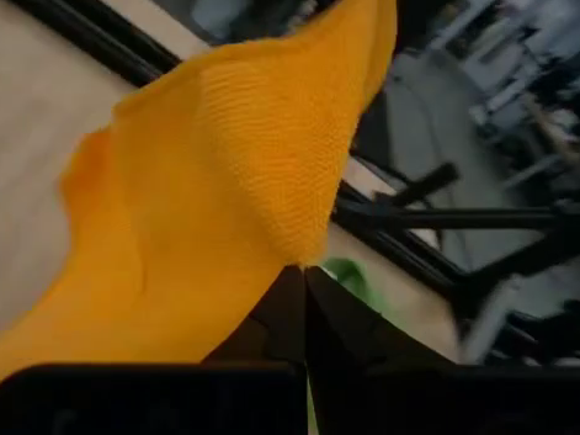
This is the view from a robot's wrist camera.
| camera range to the spot at <149, 258> | 0.145 meters |
| the orange towel at pixel <298, 247> distance to camera | 0.121 meters |
| true distance the spot at <193, 49> to the orange towel at pixel <298, 247> | 0.493 meters |
| est. distance the spot at <149, 258> to the spot at <134, 85> | 0.342 meters |
| distance between the spot at <512, 130> and the spot at <368, 22> | 5.124 meters |
| the spot at <134, 85> camera depth | 0.425 meters |
| line length the spot at <528, 154> to the spot at <440, 271> | 4.593 meters |
| nearest to cam (the spot at <193, 49>|the spot at <440, 271>) | the spot at <193, 49> |
